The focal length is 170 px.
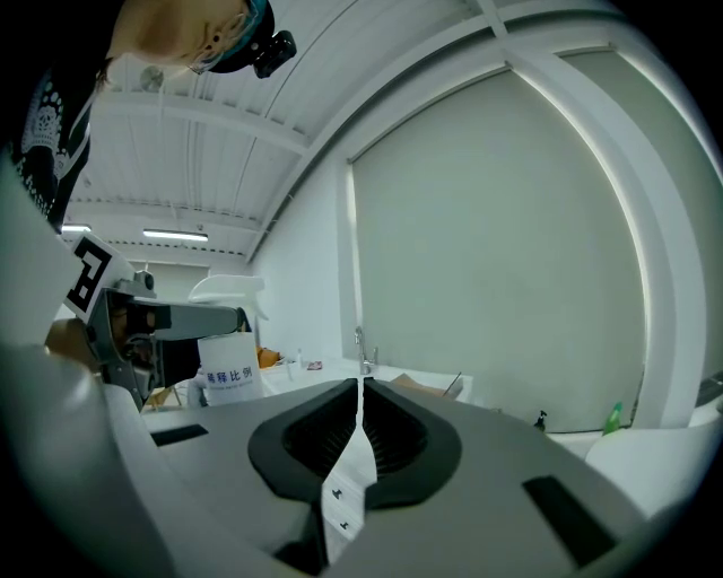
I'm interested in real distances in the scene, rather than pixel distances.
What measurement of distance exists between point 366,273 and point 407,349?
0.59 metres

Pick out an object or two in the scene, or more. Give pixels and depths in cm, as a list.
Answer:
- bottle [227,367]: 12.8 cm

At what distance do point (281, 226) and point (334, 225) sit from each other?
1.43 meters

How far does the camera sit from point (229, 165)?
146.6 centimetres

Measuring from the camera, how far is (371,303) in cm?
119.2

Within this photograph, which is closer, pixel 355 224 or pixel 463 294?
pixel 463 294

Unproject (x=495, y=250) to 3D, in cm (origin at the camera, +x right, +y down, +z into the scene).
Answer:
(61.2, -18.2, 65.7)

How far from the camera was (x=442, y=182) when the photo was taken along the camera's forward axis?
83.8 cm

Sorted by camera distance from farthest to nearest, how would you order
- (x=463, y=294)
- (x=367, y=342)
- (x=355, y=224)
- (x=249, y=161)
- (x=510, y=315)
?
(x=249, y=161) → (x=355, y=224) → (x=367, y=342) → (x=463, y=294) → (x=510, y=315)

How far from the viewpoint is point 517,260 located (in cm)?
58.5

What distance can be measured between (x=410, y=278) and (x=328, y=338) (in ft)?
2.36

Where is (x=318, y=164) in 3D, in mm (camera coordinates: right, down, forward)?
(-479, -1371, 1590)

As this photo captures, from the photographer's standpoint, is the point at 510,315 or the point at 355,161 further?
the point at 355,161

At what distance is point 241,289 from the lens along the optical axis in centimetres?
17.0

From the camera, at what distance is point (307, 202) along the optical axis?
1.65 meters

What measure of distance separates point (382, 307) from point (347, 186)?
1097 millimetres

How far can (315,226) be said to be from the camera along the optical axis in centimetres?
145.7

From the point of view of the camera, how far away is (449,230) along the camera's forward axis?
0.82 meters
